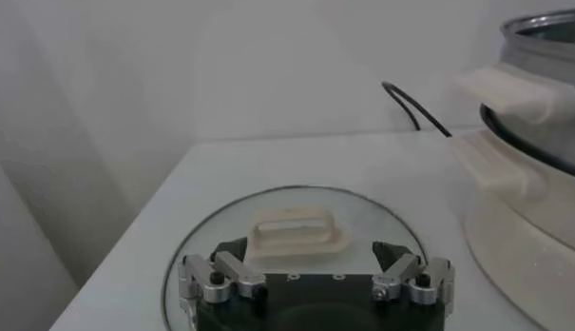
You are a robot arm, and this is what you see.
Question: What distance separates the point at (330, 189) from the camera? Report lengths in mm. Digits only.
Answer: 438

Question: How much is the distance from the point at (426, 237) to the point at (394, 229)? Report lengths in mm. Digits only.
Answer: 35

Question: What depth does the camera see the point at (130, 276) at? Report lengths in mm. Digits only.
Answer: 350

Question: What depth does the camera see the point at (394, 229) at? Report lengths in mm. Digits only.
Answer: 363

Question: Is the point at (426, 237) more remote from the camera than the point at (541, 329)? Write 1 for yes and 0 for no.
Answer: 1

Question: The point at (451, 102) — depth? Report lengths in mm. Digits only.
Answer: 572

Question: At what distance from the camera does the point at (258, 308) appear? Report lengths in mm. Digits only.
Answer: 135

